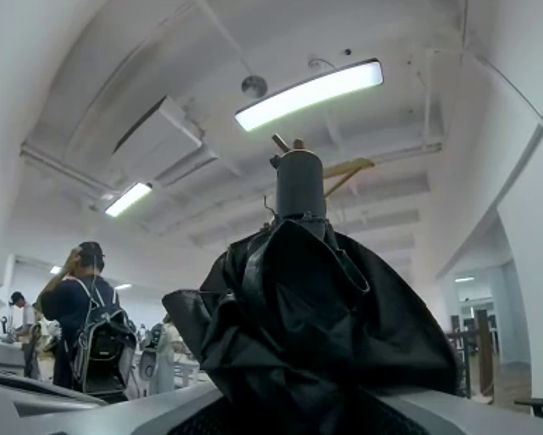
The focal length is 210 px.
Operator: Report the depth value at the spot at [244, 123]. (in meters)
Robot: That's 1.818 m.
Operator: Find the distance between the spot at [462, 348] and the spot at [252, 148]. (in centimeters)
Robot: I'd say 370.0 cm.
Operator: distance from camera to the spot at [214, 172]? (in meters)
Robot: Looks like 3.048 m.
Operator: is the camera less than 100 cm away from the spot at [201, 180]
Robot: no
